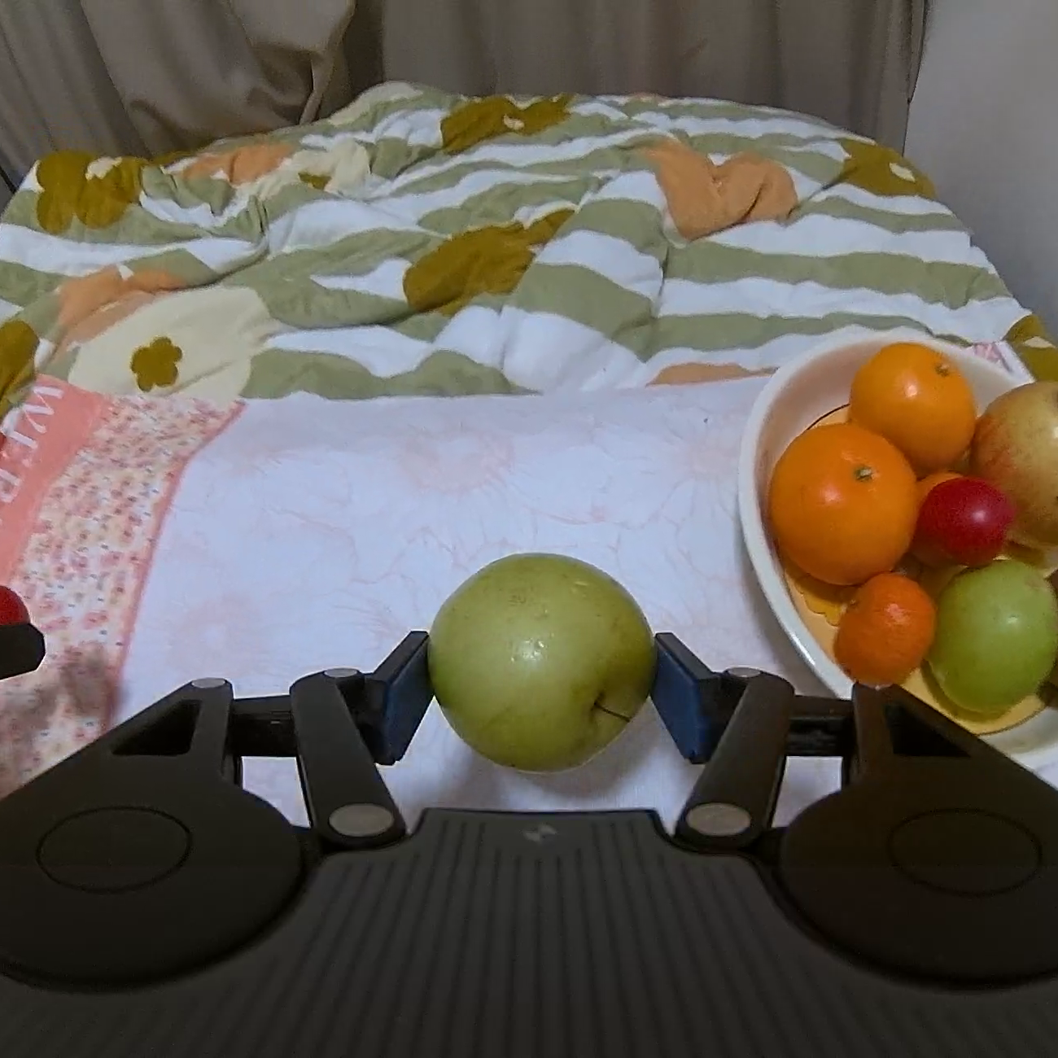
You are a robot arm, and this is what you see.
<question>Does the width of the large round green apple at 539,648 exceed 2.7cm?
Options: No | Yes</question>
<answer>Yes</answer>
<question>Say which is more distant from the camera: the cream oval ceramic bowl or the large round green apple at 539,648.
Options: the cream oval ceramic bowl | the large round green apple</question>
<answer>the cream oval ceramic bowl</answer>
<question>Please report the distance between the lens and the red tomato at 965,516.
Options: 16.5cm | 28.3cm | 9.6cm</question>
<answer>16.5cm</answer>
